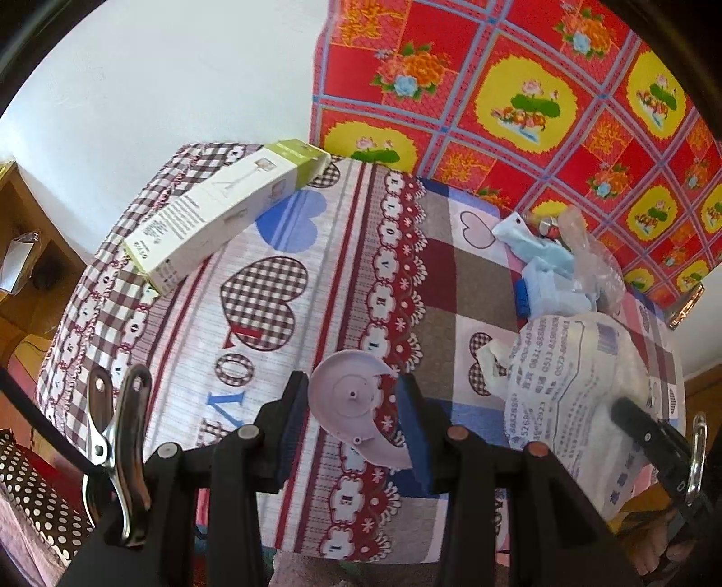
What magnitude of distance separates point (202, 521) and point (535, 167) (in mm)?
477

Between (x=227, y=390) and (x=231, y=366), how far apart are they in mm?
19

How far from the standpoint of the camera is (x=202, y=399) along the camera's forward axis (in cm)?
17.2

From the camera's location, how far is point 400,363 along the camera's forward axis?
0.207 metres

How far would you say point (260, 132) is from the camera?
28.8 centimetres

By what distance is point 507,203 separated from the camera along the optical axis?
314 millimetres

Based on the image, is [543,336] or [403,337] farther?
[403,337]

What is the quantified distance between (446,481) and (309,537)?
142mm

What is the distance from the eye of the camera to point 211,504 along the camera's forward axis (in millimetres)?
47

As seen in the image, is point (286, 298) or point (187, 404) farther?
point (286, 298)

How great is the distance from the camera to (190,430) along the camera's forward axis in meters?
0.160

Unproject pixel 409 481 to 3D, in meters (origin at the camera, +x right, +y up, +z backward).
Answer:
(0.044, -0.124, -0.169)

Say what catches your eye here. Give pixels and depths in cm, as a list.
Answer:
- broken pink plastic disc (350,400): 12.2 cm

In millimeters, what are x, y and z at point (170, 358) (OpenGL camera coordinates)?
(-138, -38, -179)

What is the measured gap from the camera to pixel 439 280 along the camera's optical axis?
0.810 ft

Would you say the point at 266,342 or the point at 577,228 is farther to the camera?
the point at 577,228

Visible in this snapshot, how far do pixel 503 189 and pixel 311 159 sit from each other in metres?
0.245

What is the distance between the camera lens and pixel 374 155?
30.1cm
